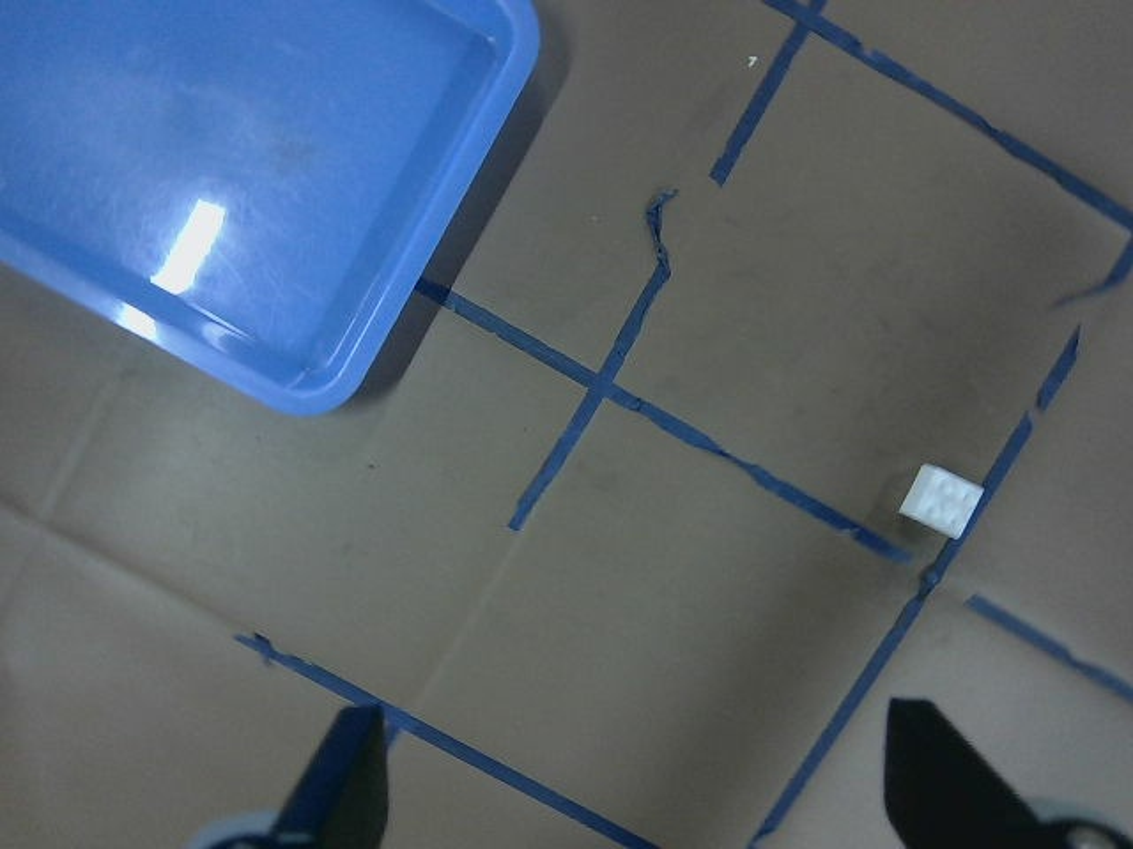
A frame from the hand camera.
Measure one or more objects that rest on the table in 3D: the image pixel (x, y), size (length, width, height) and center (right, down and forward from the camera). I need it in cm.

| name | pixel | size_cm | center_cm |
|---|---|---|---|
| white cube | [937, 497] | [3.5, 3.3, 2.3] | [22.2, 4.4, 49.0] |

